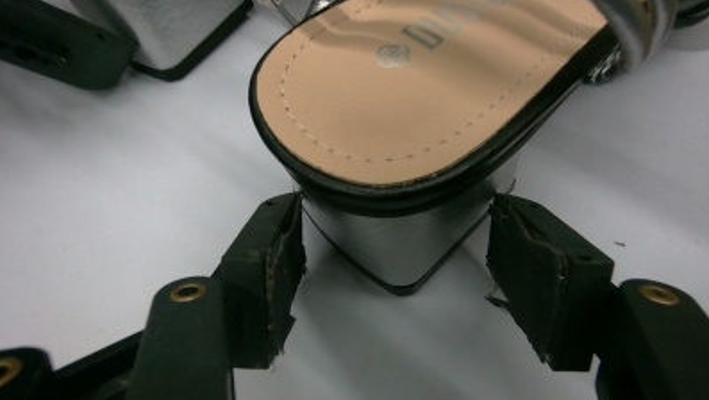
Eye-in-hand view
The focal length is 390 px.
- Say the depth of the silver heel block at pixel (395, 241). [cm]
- roughly 8.0 cm
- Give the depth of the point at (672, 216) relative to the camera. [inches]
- roughly 4.5 in
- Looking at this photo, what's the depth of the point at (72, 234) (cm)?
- roughly 12.1 cm
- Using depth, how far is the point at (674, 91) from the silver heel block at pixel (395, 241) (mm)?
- roughly 129 mm
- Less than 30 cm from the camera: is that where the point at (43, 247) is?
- yes
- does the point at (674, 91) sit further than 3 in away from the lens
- yes
